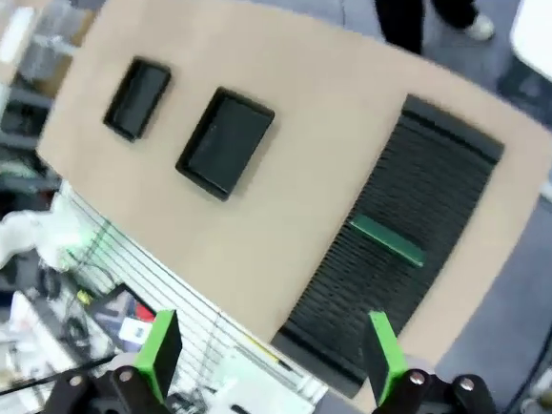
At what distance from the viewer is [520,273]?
119.4 cm

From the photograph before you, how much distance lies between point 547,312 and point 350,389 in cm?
127.0

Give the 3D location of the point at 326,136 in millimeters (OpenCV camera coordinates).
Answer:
(90, -124, 591)

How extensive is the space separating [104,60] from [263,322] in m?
0.80

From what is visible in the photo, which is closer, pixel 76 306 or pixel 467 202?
pixel 467 202

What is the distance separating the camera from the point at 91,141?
800 millimetres

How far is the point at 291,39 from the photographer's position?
619 mm

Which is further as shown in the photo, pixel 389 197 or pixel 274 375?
pixel 274 375

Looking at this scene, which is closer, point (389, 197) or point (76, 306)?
point (389, 197)

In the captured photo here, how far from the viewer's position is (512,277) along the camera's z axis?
1.21 metres

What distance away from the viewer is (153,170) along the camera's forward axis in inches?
28.28

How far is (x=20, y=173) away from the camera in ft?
5.94

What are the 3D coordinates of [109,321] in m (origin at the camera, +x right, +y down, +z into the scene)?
(-0.450, 0.306, 0.806)

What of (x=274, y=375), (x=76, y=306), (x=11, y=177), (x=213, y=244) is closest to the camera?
(x=213, y=244)

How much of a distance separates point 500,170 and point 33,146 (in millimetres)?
2214

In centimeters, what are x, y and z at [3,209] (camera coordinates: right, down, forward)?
(-236.1, -1.6, 228.3)

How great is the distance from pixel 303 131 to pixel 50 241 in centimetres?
83.2

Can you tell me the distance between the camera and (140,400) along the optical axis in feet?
0.25

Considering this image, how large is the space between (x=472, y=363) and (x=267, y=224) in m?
1.28

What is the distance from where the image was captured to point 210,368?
31.55 inches

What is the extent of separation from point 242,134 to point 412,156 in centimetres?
31.7

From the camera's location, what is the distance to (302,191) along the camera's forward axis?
23.69 inches

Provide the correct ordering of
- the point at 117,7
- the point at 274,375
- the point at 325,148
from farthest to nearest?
1. the point at 117,7
2. the point at 274,375
3. the point at 325,148
